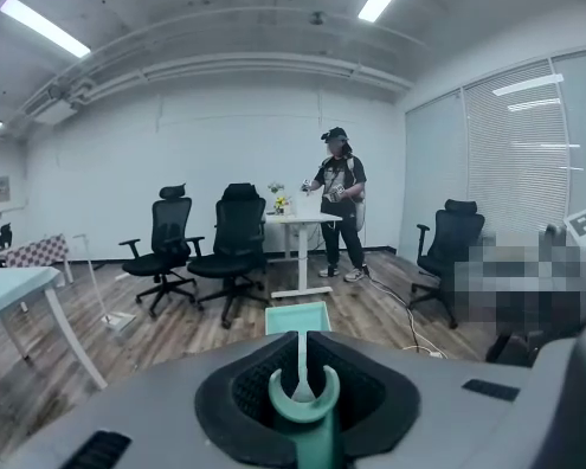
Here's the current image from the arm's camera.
(1) Estimate depth: the surface at (171, 207). I need it in meters.
Solution: 1.67 meters
(2) Estimate depth: the surface at (418, 117). I need it in meters.
Solution: 2.04 meters
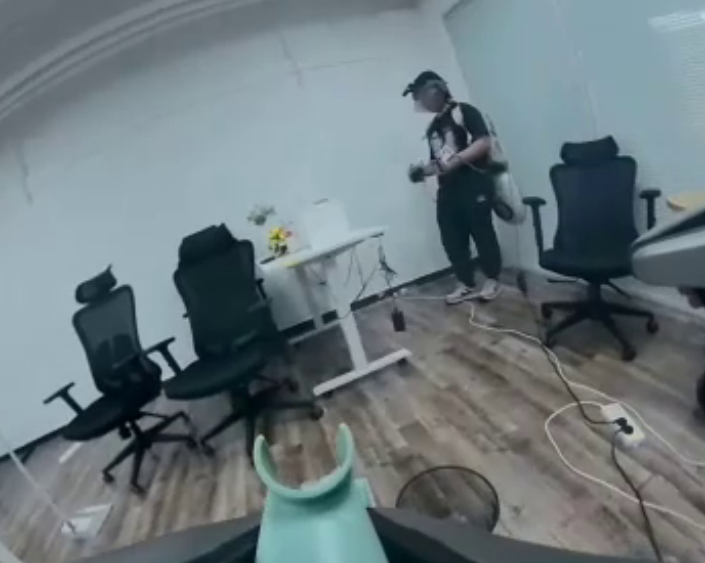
(3) Estimate depth: the surface at (246, 359). I need it in meters.
Solution: 1.21 meters
(4) Estimate depth: the trash can at (449, 496). I need it in meters.
Solution: 0.80 meters
